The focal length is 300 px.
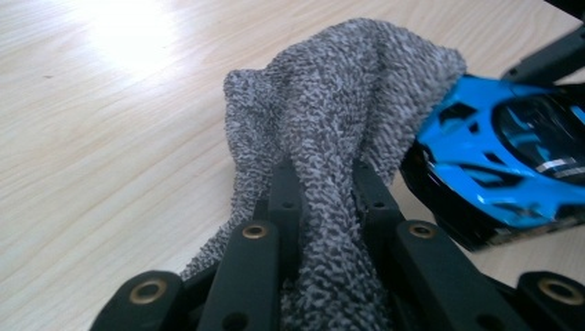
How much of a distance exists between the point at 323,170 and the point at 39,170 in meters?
0.164

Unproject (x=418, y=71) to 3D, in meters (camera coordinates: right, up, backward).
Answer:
(0.042, 0.032, -0.100)

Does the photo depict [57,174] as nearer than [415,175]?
No

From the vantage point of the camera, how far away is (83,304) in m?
0.134

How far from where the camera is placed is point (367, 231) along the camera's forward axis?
7.6 cm

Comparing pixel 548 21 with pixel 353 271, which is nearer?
pixel 353 271

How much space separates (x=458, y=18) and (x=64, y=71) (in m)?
0.356

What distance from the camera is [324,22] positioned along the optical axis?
26.9cm

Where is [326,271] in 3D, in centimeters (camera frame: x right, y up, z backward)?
(0.8, -2.5, -7.1)

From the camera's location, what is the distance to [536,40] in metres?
0.313

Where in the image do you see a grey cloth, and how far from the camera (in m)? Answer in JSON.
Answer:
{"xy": [338, 131], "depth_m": 0.096}

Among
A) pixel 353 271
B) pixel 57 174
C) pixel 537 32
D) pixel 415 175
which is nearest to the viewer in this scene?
pixel 353 271

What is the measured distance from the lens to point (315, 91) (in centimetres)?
9.9

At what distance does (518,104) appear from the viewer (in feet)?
0.402

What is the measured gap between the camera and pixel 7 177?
0.514 ft

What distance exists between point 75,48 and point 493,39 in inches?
14.57

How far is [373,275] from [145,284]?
0.168 feet

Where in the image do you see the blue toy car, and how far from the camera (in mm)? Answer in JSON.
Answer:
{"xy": [504, 157], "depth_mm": 108}

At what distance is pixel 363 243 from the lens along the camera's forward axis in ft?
0.256
